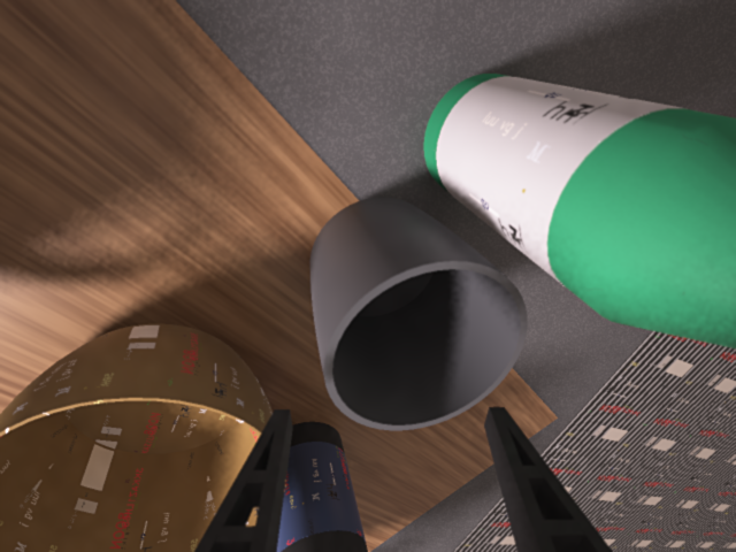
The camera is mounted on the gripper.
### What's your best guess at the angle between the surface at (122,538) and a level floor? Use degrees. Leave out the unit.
82

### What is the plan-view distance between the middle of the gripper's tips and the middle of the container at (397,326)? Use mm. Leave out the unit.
22

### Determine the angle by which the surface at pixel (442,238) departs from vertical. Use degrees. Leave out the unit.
3

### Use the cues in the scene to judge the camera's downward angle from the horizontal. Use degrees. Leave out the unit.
56

